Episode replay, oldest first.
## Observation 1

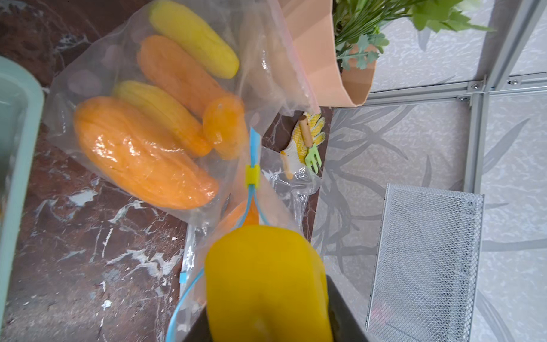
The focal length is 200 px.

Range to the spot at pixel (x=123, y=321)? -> 25.9 centimeters
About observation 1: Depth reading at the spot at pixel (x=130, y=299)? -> 26.2 centimeters
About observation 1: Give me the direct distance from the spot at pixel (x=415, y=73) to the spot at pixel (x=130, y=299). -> 74.4 centimeters
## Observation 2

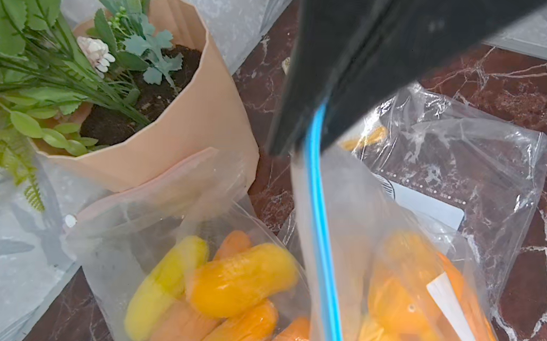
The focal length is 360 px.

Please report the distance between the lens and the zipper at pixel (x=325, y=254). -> 7.7 centimeters
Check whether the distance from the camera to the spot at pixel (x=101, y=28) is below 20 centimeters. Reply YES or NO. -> NO
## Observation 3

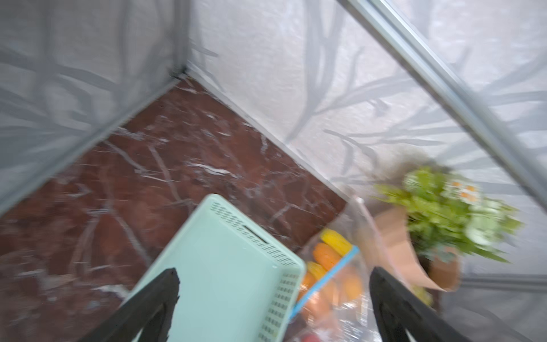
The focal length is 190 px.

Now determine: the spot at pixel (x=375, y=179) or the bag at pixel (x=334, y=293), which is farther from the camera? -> the spot at pixel (x=375, y=179)
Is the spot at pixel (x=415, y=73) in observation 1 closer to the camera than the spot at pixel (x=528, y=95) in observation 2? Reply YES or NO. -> NO
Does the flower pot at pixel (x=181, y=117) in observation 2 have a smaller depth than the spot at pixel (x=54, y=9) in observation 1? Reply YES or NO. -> NO
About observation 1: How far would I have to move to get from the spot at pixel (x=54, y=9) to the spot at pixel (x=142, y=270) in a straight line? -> 27.5 centimeters
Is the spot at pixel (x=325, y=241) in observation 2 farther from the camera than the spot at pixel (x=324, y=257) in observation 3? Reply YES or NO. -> NO
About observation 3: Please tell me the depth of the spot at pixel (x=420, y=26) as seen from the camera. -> 31.8 centimeters
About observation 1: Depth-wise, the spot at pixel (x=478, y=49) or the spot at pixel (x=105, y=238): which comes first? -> the spot at pixel (x=105, y=238)
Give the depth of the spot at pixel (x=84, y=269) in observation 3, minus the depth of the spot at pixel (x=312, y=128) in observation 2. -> 25.0 centimeters
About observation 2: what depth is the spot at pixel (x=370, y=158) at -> 45.5 centimeters
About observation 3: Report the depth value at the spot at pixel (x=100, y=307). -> 32.1 centimeters
